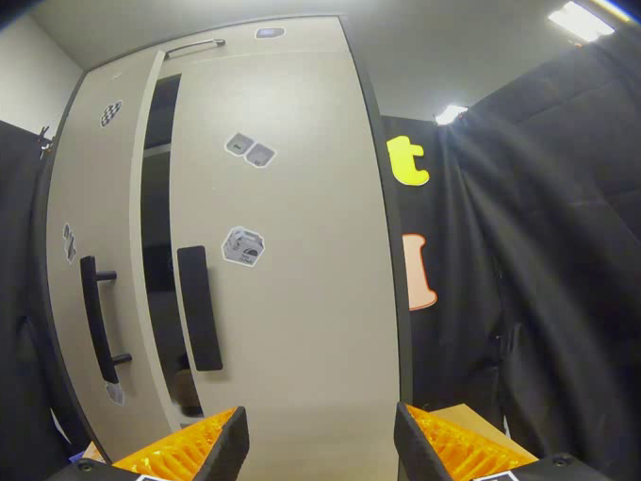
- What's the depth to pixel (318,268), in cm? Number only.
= 31.5
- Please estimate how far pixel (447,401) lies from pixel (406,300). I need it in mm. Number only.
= 992
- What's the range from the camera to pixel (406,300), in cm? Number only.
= 32.6
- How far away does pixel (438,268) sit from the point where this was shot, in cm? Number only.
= 112.4
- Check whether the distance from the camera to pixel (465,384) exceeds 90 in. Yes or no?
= No
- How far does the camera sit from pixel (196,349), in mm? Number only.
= 266
